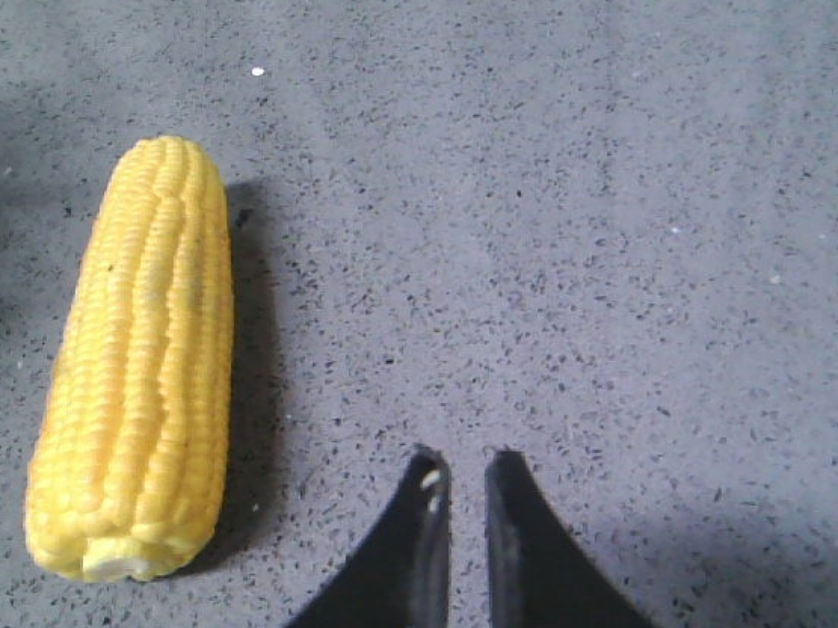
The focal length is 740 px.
- distance, fingertips to the yellow corn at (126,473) (mm): 109
